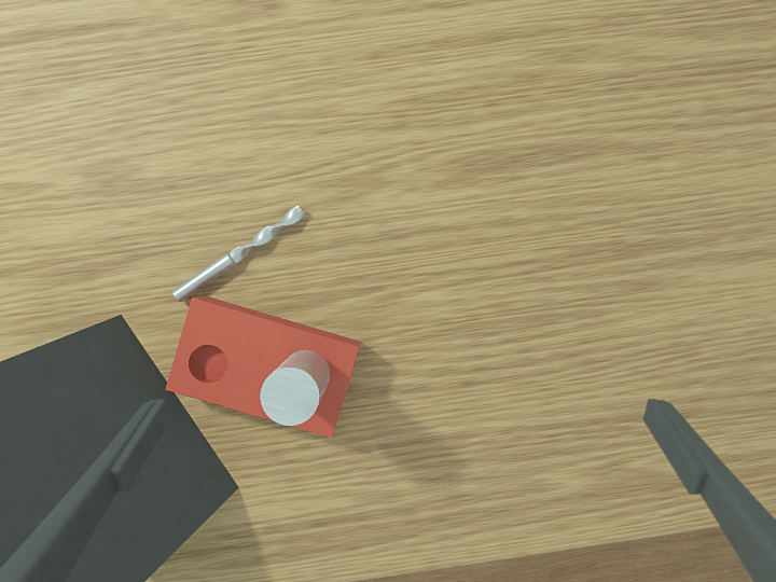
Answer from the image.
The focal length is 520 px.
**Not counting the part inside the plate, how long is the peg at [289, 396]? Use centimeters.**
7

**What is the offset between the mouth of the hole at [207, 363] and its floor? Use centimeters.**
1

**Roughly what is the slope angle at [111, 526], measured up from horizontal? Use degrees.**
63

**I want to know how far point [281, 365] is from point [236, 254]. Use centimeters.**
11

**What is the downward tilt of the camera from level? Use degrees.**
88

